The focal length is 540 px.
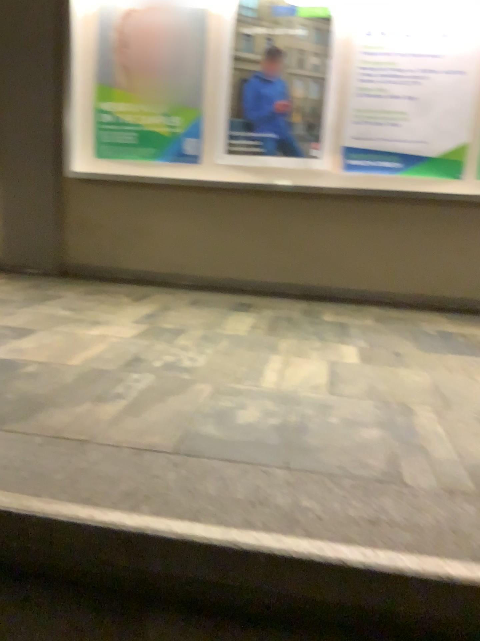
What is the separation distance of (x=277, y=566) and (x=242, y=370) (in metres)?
1.13

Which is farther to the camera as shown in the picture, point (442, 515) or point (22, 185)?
point (22, 185)

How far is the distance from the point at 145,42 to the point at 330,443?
3460mm

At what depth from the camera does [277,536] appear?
101 cm

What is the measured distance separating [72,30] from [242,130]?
1.45 metres

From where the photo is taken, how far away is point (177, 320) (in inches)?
115

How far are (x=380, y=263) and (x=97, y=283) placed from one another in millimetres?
2101

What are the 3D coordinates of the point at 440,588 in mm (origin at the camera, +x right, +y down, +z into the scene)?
(359, 491, 960)

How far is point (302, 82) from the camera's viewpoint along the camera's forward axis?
3770mm

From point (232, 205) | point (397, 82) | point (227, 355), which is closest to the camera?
point (227, 355)

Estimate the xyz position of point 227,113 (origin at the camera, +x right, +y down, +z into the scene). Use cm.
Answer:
(-8, -146, 392)

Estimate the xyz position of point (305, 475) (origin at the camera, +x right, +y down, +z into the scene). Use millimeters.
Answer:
(156, 384, 1272)

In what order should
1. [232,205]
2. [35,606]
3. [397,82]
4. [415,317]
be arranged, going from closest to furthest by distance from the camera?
[35,606], [415,317], [397,82], [232,205]

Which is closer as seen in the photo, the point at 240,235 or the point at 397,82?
the point at 397,82

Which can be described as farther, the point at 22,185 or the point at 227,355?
the point at 22,185

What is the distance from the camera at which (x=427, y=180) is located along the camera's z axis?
3662 mm

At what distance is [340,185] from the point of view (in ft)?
12.2

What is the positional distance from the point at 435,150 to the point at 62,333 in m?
2.75

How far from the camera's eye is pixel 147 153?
4.09 m

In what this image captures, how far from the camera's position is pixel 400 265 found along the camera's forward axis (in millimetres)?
3869

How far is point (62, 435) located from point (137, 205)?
9.96 ft

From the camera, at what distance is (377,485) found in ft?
4.14

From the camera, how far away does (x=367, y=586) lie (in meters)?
0.98
